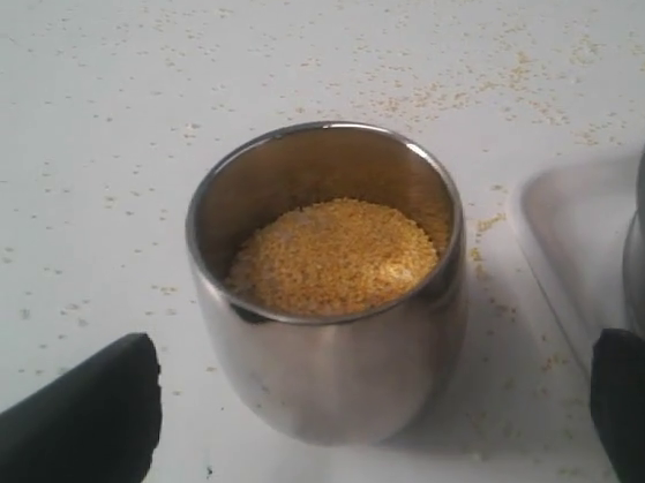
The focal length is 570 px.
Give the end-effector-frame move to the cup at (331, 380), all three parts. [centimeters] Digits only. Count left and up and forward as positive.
1.0, -0.8, 0.7
